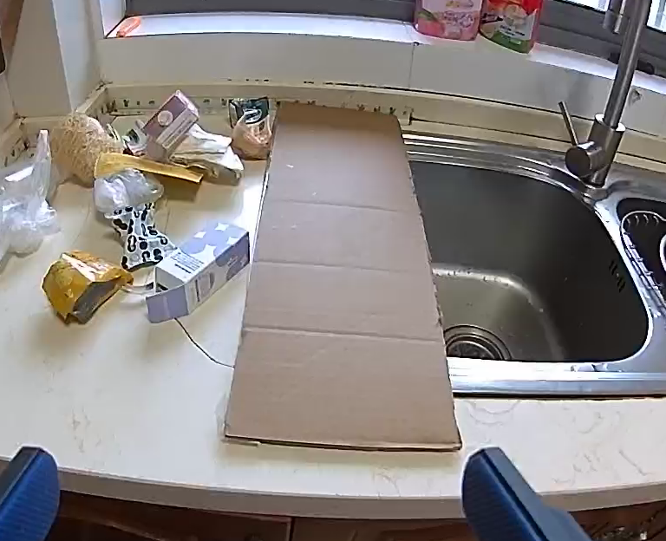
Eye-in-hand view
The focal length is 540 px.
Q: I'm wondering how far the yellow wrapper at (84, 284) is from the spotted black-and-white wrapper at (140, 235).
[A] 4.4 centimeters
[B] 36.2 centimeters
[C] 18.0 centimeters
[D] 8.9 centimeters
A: [D]
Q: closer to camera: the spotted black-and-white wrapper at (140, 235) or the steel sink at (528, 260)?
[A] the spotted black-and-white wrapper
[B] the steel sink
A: [A]
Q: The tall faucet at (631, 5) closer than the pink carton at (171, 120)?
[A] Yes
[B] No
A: [A]
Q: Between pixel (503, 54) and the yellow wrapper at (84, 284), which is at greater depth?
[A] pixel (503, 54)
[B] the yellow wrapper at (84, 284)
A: [A]
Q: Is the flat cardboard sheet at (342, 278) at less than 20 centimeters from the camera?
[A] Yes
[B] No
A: [B]
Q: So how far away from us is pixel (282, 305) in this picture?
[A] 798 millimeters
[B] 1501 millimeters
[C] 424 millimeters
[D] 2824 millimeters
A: [C]
